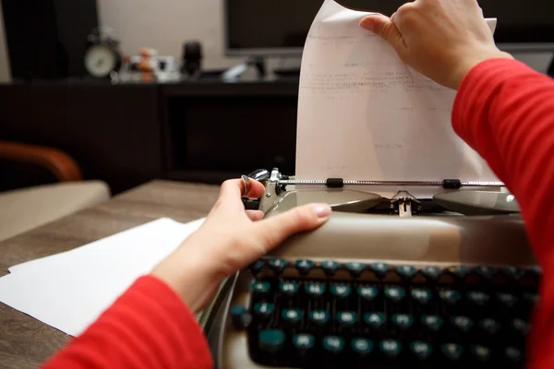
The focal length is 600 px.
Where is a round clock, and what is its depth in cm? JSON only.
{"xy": [102, 54], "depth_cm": 161.0}
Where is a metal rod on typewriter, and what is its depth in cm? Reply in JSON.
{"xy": [420, 184], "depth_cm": 70.6}
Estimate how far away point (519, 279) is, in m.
0.54
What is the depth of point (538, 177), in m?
0.48
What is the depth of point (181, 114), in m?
1.51
